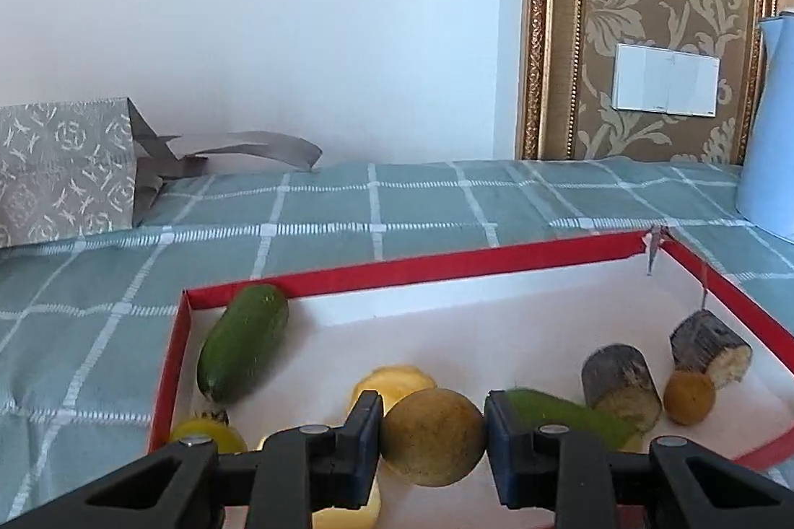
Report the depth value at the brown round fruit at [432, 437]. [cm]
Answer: 13.3 centimeters
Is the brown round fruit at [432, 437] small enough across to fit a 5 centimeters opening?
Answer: yep
